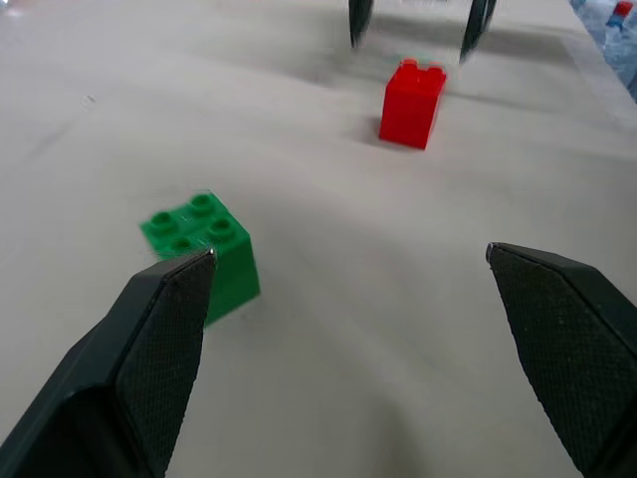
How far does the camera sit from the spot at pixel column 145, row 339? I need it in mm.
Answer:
The spot at pixel column 145, row 339 sits about 63 mm away.
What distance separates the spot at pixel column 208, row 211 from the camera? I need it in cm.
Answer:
Approximately 15.0 cm.
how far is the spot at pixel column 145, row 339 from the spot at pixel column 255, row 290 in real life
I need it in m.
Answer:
Best guess: 0.103 m.
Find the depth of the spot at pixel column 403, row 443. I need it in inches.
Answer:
4.7 in from the camera.
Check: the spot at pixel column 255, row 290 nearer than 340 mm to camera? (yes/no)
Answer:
yes
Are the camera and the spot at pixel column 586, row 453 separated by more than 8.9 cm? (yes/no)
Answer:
no
